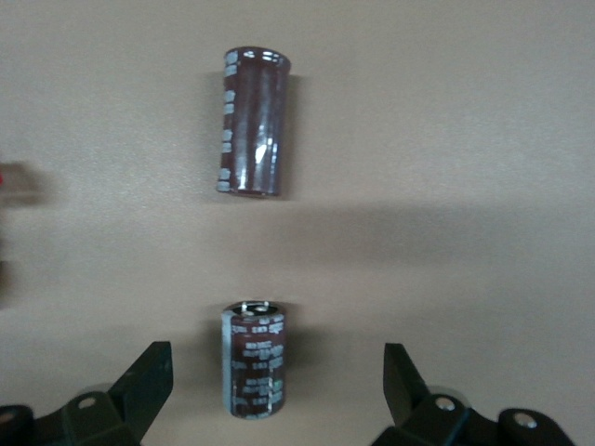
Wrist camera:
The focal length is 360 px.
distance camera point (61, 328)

Approx. 179 mm.

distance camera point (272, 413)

Approx. 163 mm.

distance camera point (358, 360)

Approx. 189 mm.

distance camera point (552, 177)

Approx. 188 mm.

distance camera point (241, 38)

Approx. 175 mm.

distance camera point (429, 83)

Approx. 181 mm.

